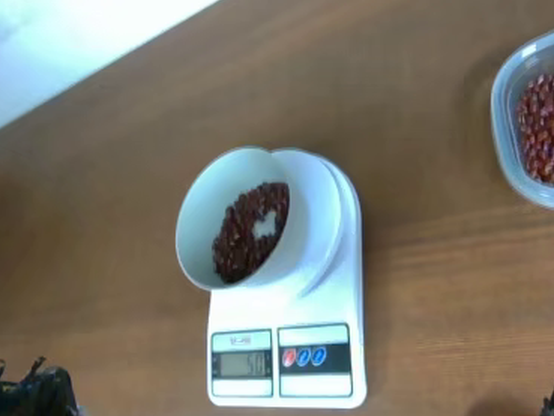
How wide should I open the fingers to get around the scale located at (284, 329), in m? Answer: Best guess: 0.134 m.
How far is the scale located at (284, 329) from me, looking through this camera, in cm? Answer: Maybe 40.5 cm.
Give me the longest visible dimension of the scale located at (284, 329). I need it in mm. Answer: About 208 mm, I think.
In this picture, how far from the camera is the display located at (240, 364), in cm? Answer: The display located at (240, 364) sits about 42.1 cm away.
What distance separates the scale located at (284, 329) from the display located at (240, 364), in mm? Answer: Around 54 mm, point to point.
